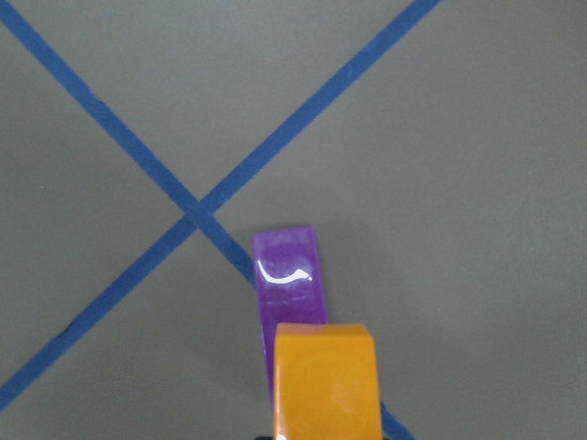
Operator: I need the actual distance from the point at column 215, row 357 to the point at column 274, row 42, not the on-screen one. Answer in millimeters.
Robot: 170 millimeters or so.
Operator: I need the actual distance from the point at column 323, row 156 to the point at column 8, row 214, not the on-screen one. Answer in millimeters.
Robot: 172 millimeters or so.
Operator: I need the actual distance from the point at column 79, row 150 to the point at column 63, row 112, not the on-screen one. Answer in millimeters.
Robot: 22 millimeters or so.
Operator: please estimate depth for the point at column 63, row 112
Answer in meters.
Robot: 0.241 meters, roughly.
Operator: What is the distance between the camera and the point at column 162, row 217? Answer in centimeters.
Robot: Close to 24.1 centimeters.
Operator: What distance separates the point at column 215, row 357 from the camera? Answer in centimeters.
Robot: The camera is 24.2 centimeters from the point at column 215, row 357.
